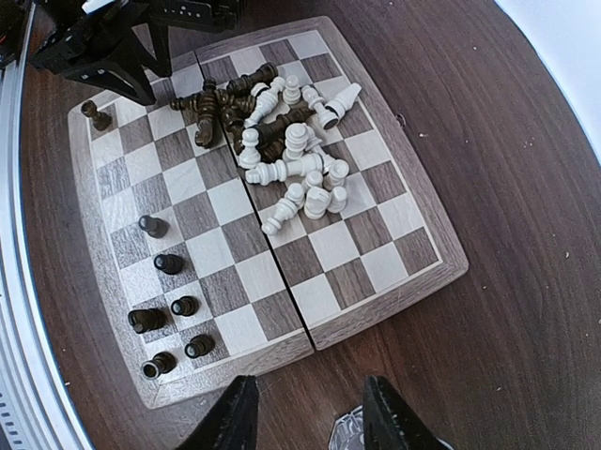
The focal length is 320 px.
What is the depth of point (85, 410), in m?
0.211
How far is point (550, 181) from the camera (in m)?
0.299
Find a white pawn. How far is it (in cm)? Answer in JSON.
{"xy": [249, 158], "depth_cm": 21.9}
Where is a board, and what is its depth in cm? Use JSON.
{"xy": [291, 292], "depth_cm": 22.8}
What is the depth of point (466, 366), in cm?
24.8
